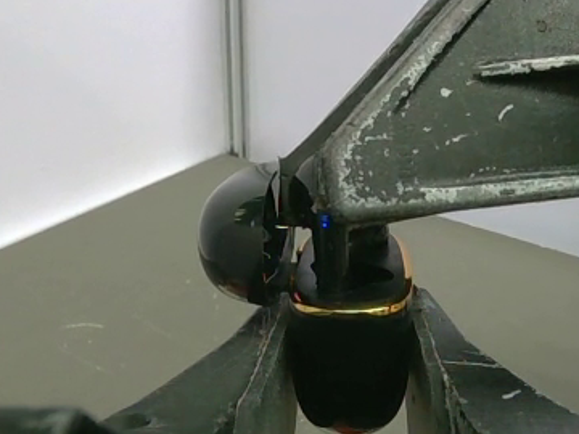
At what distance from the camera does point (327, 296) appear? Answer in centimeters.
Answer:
11.7 centimeters
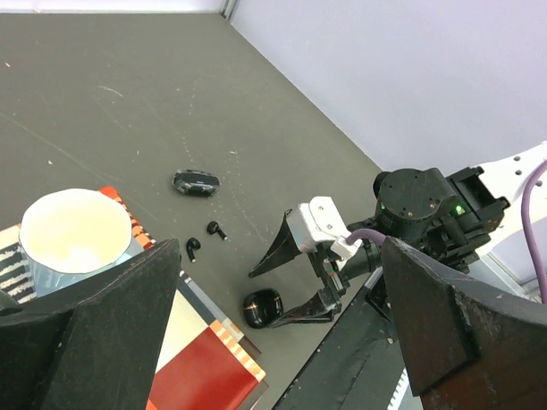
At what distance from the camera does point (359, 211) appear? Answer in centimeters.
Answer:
67.9 centimeters
